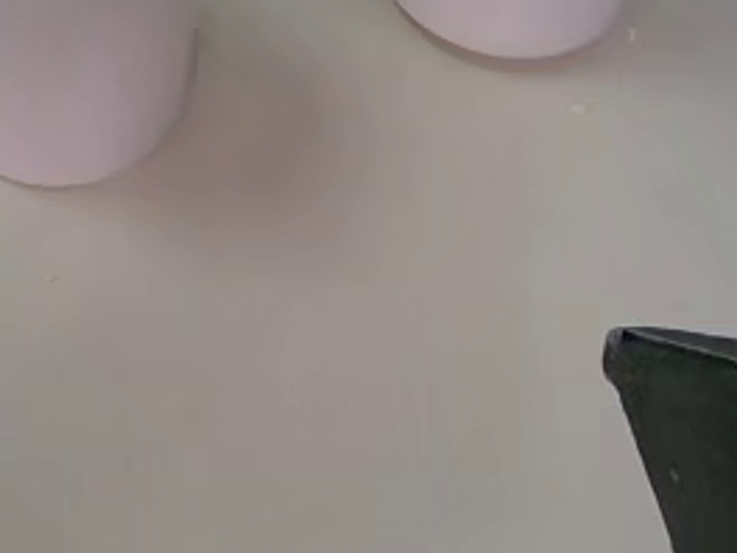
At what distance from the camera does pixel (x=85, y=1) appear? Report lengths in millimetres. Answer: About 244 millimetres.
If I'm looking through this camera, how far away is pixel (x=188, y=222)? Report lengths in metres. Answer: About 0.309 metres.
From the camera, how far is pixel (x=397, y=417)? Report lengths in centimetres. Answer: About 29.1 centimetres.
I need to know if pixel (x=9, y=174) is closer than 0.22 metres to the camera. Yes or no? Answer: No.
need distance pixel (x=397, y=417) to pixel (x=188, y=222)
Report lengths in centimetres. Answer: About 7.9 centimetres.
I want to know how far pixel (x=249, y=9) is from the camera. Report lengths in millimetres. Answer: About 354 millimetres.
